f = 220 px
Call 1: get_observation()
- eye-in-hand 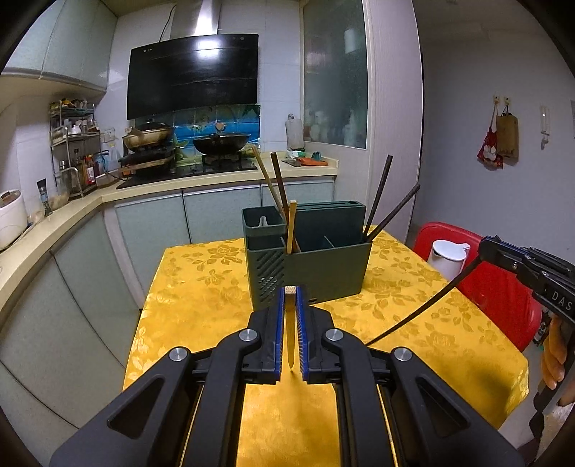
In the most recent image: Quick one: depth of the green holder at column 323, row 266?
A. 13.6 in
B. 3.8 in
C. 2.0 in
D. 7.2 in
A.
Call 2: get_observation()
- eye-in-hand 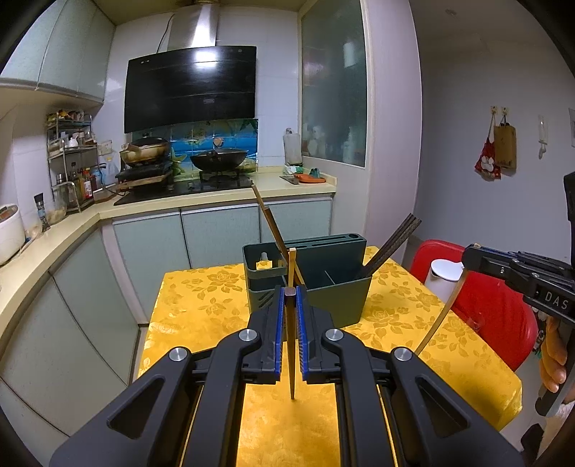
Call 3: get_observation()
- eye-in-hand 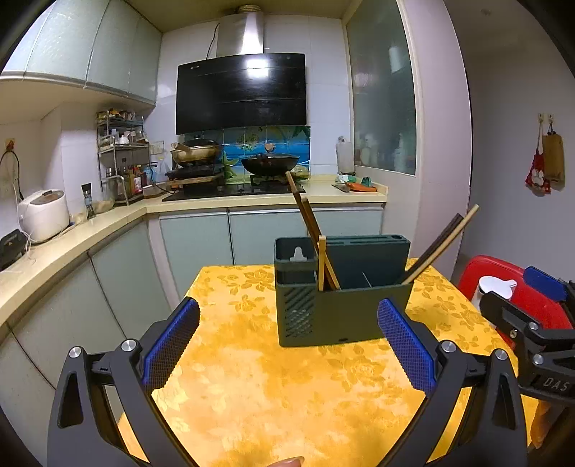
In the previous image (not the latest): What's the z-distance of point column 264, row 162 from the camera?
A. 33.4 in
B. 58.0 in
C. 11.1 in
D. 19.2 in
B.
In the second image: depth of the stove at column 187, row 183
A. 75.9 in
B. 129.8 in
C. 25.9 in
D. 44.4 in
D.
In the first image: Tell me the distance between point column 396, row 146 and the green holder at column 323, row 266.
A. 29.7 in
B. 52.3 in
A.
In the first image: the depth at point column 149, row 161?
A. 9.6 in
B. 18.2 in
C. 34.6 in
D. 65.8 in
C.
